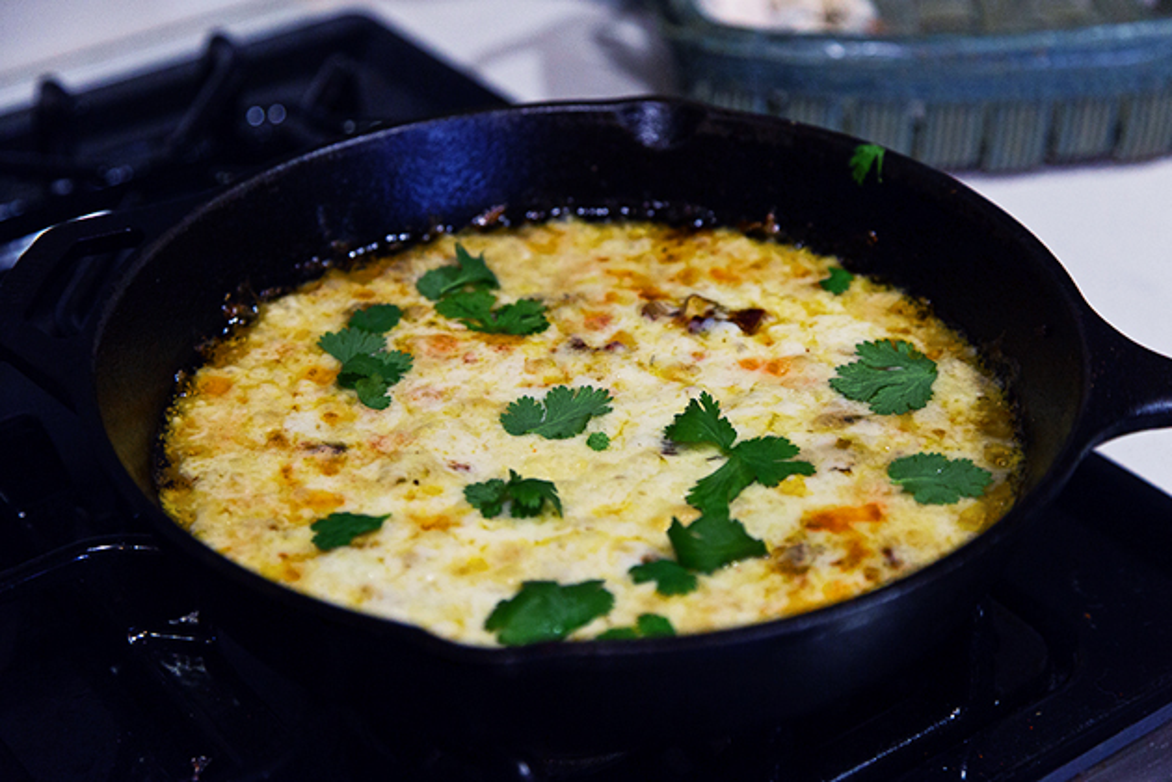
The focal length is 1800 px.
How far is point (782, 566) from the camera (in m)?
0.481
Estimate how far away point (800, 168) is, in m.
0.603
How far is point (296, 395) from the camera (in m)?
0.564
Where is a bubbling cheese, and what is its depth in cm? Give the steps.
Pixel: (614, 496)
Endpoints: (168, 444), (1009, 414)
Span in the image = sqrt((1009 - 168)^2 + (444 - 414)^2) = 842 px
Real span: about 25.2 cm
Depth = focal length * real span / span in the image = 1800 * 25.2 / 842 = 53.9 cm
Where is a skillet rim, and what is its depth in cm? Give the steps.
Pixel: (627, 648)
Endpoints: (99, 440), (1089, 373)
Span in the image = sqrt((1089 - 99)^2 + (440 - 373)^2) = 992 px
Real span: about 23.2 cm
Depth = focal length * real span / span in the image = 1800 * 23.2 / 992 = 42.1 cm
